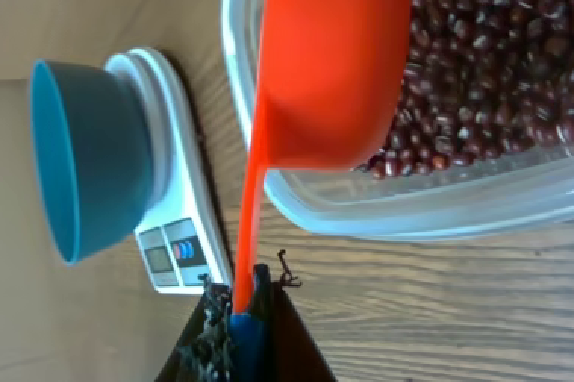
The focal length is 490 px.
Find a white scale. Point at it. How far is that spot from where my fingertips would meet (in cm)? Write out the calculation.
Where the fingertips would meet: pixel (258, 312), depth: about 9.5 cm
White scale: pixel (177, 231), depth: about 40.6 cm
Ahead = object depth - fingertip depth = 40.6 - 9.5 = 31.1 cm
Right of the fingertips: about -6.7 cm
Down from the fingertips: about 4.7 cm
Total distance = sqrt(ahead^2 + right^2 + down^2) = sqrt(31.1^2 + (-6.7)^2 + 4.7^2) = 32.2 cm
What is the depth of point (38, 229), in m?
1.10
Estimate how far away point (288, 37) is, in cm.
9.4
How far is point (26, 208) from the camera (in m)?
1.09
